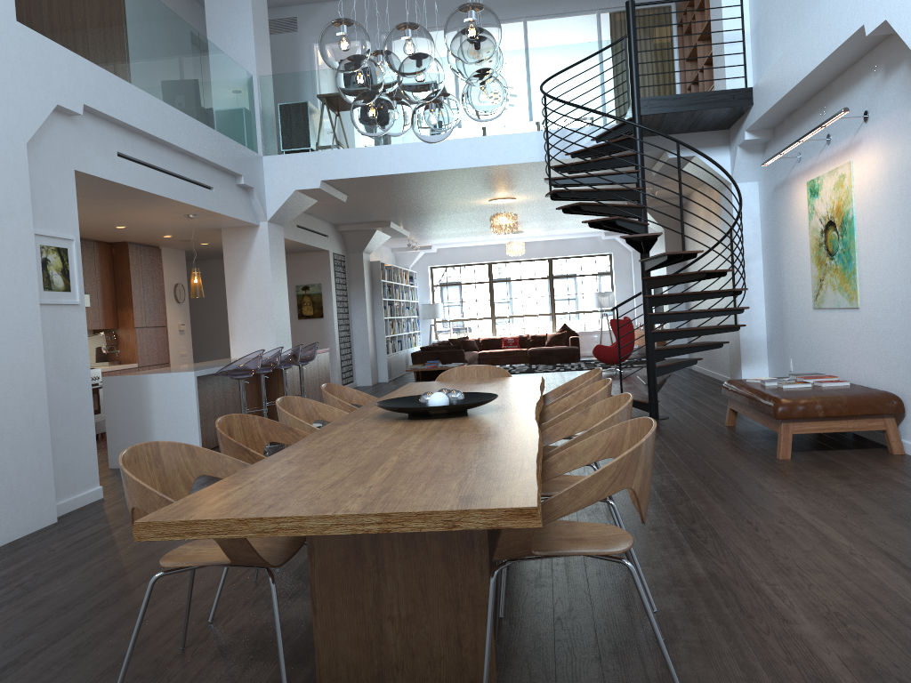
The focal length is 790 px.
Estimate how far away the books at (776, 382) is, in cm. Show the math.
Edge pixels: (761, 382), (795, 382)
Physical span ~ 29.4 cm
Apparent span = 795 - 761 = 34 px
Distance = focal length * physical span / apparent span = 790 * 29.4 / 34 = 683.1 cm
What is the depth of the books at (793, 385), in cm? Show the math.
Edge pixels: (777, 385), (812, 385)
Physical span ~ 28.8 cm
Apparent span = 812 - 777 = 35 px
Distance = focal length * physical span / apparent span = 790 * 28.8 / 35 = 650.1 cm
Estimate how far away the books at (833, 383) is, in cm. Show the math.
Edge pixels: (813, 384), (850, 383)
Physical span ~ 29.6 cm
Apparent span = sqrt((850 - 813)**2 + (384 - 383)**2) = 37 px
Distance = focal length * physical span / apparent span = 790 * 29.6 / 37 = 632.0 cm
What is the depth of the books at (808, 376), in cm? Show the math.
Edge pixels: (790, 374), (827, 374)
Physical span ~ 32.8 cm
Apparent span = 827 - 790 = 37 px
Distance = focal length * physical span / apparent span = 790 * 32.8 / 37 = 700.3 cm
